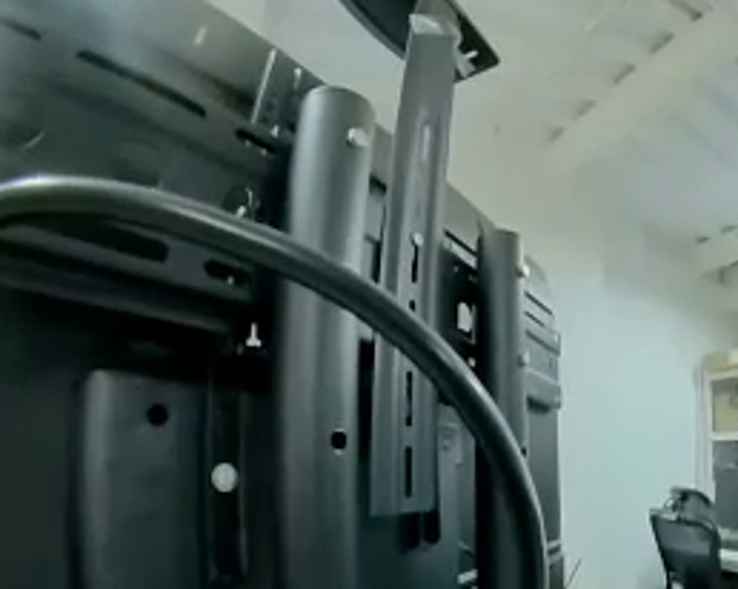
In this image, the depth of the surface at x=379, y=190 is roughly 0.41 m.
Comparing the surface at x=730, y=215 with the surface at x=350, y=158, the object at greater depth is the surface at x=730, y=215.
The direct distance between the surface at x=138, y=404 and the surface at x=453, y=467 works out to 0.31 m.
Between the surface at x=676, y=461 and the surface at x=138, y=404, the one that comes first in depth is the surface at x=138, y=404.
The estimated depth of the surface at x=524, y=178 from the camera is 2.42 m.
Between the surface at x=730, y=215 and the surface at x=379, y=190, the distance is 3.30 m.
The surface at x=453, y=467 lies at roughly 0.44 m from the camera.
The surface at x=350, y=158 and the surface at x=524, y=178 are 2.37 m apart.
